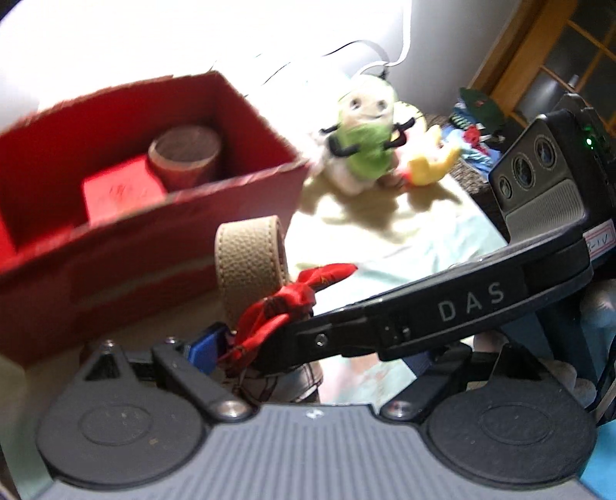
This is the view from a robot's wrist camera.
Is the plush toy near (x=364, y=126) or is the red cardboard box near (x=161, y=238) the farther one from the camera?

plush toy

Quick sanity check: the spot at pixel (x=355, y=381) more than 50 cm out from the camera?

No

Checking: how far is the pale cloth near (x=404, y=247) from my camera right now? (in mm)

347

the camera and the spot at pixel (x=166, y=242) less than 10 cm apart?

No

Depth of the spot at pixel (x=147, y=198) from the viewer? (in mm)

227

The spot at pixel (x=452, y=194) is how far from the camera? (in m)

0.467

